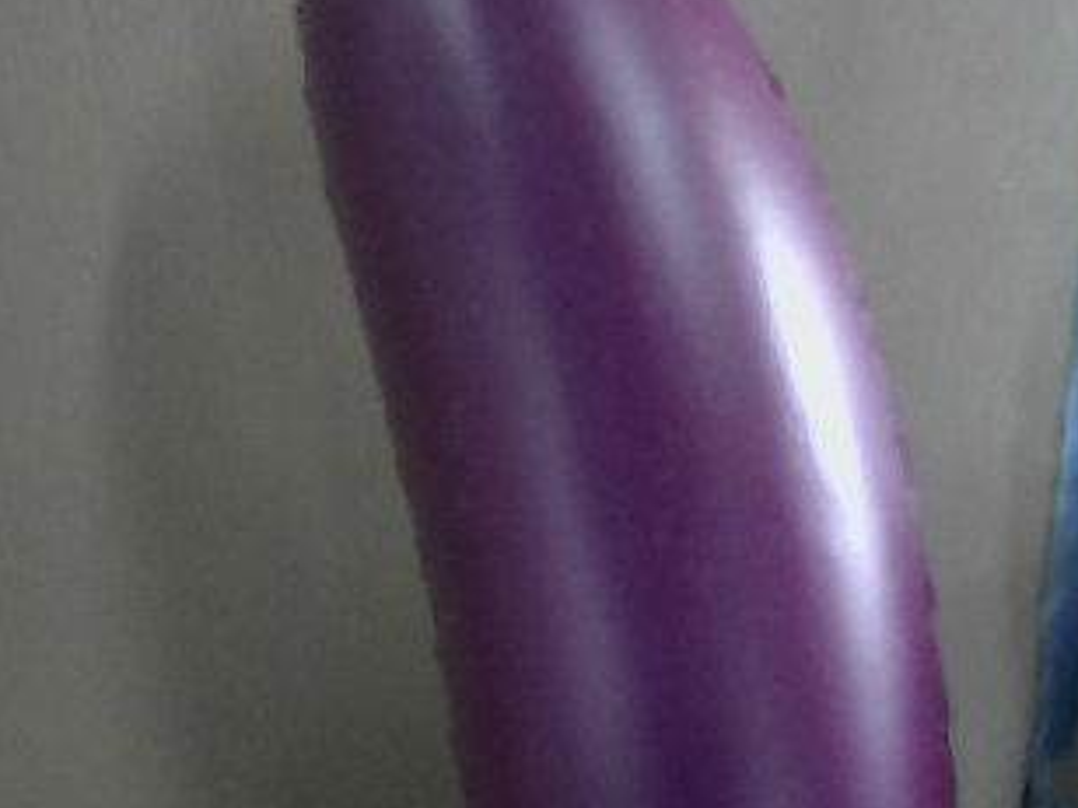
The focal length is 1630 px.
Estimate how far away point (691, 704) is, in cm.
11.1
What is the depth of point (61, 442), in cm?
17.0
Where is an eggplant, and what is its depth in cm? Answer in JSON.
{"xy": [617, 323], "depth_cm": 11.5}
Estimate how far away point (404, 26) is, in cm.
12.4
